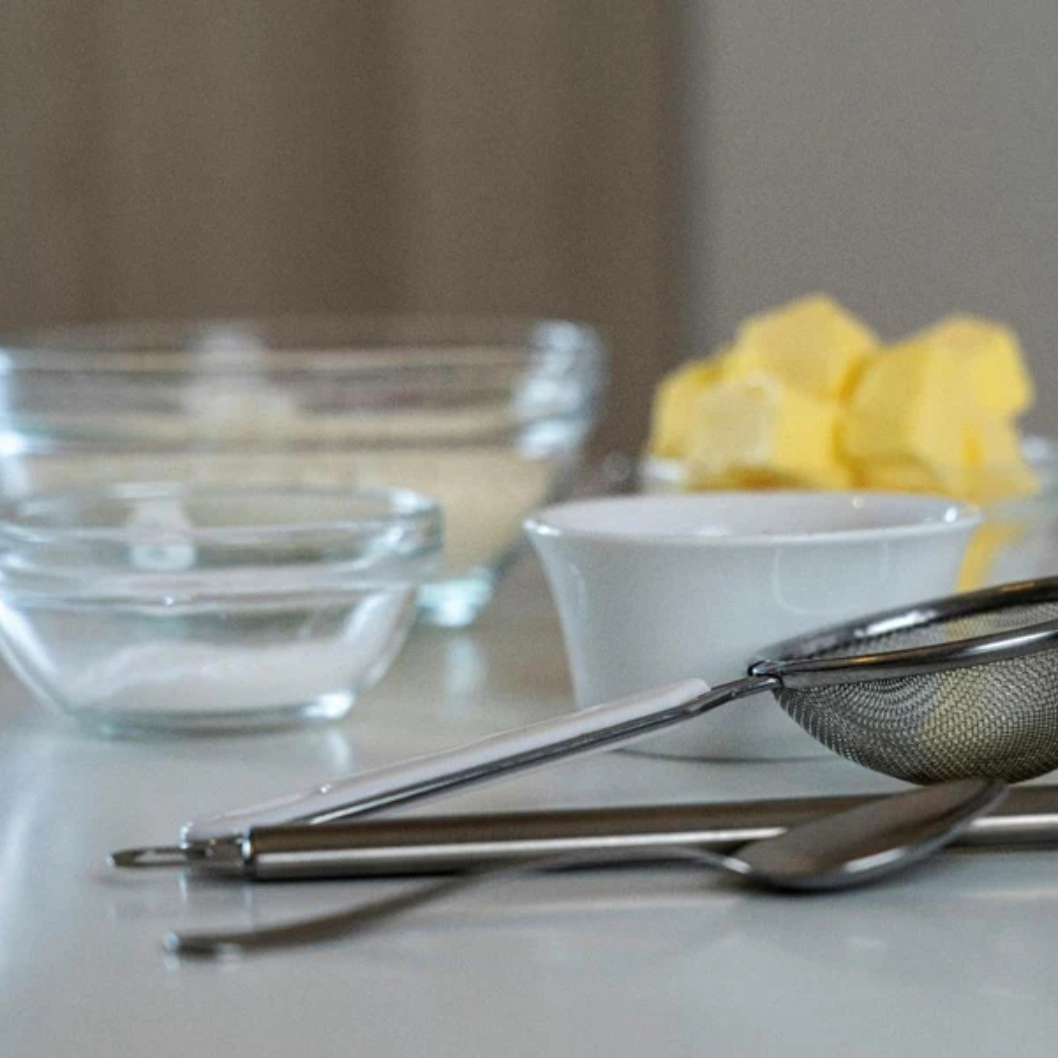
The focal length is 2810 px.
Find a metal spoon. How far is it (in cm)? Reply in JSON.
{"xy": [755, 864], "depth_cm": 44.5}
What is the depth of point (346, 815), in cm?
46.8
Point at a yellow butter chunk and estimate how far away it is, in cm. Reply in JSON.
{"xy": [764, 436], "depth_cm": 64.2}
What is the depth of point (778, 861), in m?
0.445
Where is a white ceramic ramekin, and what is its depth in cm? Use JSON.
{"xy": [730, 591], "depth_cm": 52.3}
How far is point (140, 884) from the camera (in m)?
0.460
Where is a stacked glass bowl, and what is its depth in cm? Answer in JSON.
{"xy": [270, 445], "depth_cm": 67.3}
